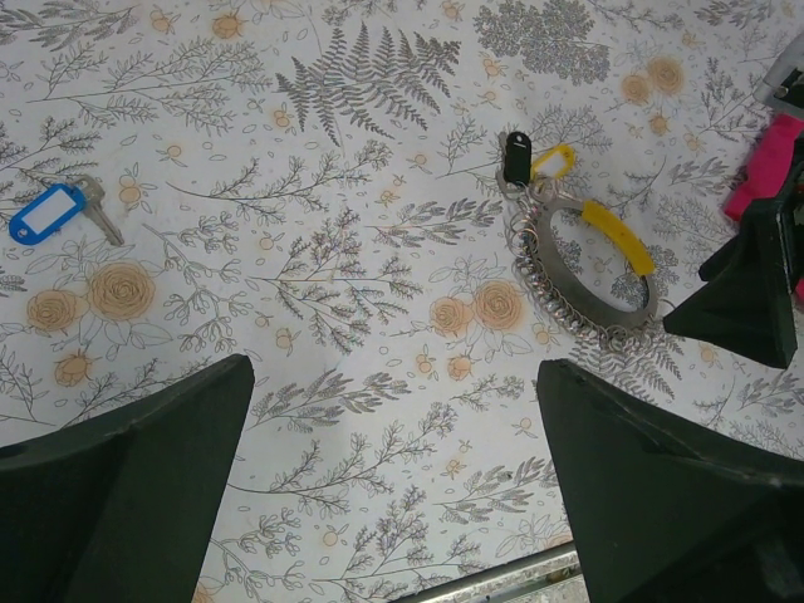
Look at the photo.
Which side of the image has the blue tag at column 45, row 214 in it, right or left?
a. right
b. left
b. left
If a robot sorting these two by position mixed up its rule and ordered them left-to-right instead of right-to-left, which comes first, the yellow strip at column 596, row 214 or the blue tag at column 45, row 214?
a. the yellow strip
b. the blue tag
b. the blue tag
